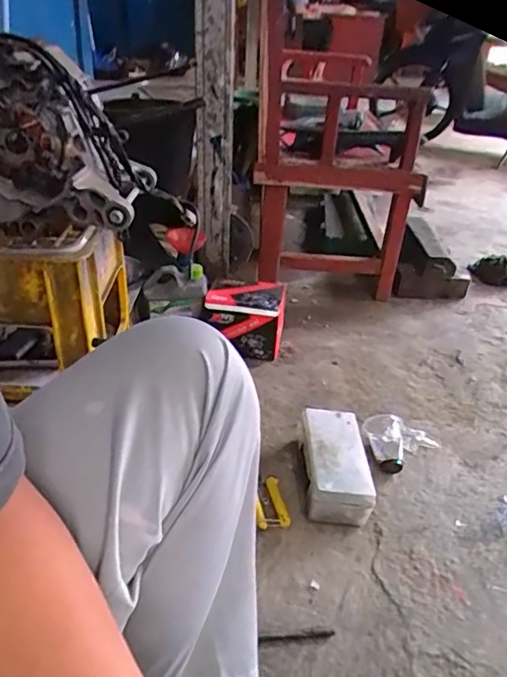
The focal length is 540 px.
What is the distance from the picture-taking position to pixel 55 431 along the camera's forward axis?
386 mm

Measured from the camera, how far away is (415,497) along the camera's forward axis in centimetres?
93.6

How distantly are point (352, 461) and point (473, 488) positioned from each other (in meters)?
0.253

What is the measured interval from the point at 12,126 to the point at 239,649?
66.2 centimetres

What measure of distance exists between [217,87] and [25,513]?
3.433 ft

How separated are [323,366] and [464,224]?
1.526 metres

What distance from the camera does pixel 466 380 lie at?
4.184 ft

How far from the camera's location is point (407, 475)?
980 mm

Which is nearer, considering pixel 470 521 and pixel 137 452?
pixel 137 452

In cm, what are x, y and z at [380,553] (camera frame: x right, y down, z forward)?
(19.5, 32.9, 83.6)

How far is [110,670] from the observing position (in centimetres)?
29.2

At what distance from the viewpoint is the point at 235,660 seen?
48.3 centimetres

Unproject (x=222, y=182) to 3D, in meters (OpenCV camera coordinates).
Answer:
(-0.074, -0.364, 1.256)

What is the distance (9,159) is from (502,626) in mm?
930

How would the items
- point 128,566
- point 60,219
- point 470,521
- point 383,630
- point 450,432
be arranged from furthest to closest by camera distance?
1. point 450,432
2. point 470,521
3. point 60,219
4. point 383,630
5. point 128,566

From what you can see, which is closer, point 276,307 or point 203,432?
point 203,432

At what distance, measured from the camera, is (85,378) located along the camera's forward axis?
397 millimetres

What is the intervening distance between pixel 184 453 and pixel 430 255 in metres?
1.399

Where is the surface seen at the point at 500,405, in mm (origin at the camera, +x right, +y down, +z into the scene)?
(545, 148, 1200)

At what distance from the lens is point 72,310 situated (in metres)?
0.795

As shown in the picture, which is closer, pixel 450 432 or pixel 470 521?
pixel 470 521

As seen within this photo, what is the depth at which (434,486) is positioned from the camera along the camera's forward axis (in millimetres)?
970

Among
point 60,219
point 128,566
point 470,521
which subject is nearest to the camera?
point 128,566
